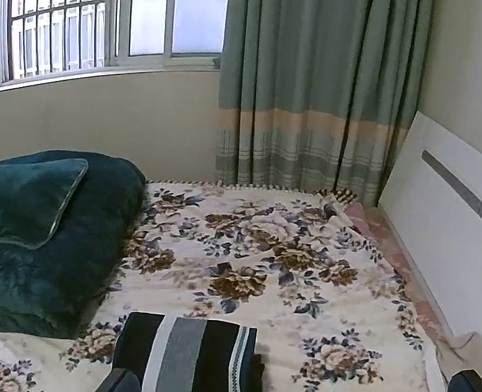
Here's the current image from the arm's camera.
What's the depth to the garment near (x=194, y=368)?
approx. 61 cm
